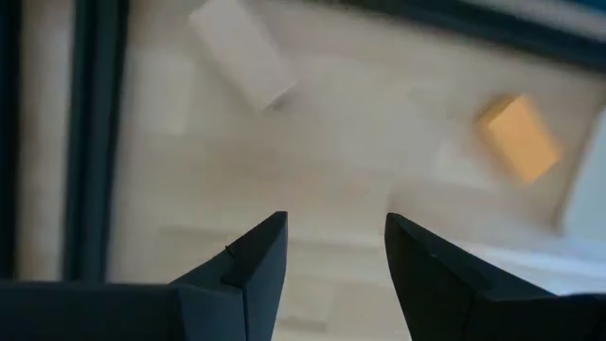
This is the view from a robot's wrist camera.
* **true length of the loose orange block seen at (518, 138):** 68 mm
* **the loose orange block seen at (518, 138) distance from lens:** 230 mm
